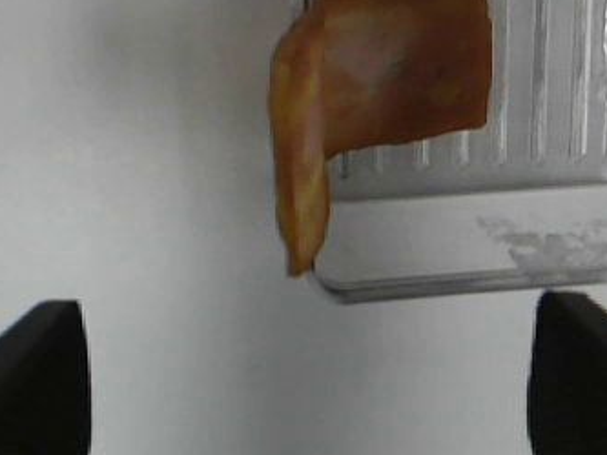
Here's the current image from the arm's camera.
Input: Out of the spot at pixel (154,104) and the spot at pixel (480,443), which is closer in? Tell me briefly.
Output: The spot at pixel (154,104) is in front.
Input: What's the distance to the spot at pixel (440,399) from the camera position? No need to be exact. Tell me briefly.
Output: Depth: 27 cm.
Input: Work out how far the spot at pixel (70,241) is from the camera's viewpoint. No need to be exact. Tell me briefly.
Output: It's 24 cm away.
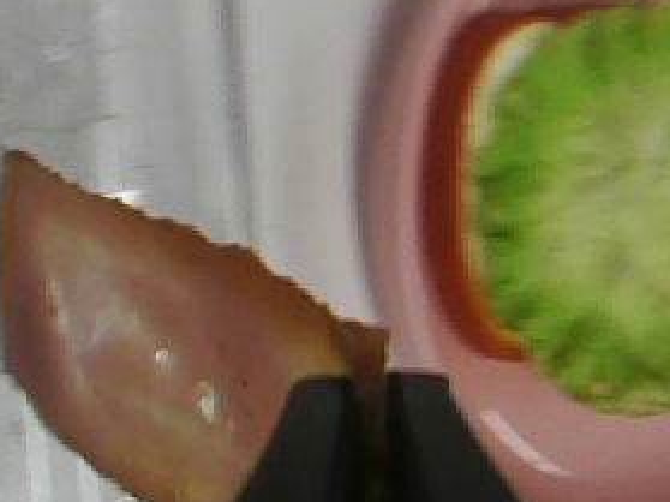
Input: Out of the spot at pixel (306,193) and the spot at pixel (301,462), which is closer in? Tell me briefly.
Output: The spot at pixel (301,462) is in front.
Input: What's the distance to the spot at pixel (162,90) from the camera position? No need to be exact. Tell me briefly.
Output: Depth: 29 cm.
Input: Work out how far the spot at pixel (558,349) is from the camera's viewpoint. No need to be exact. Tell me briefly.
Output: It's 32 cm away.
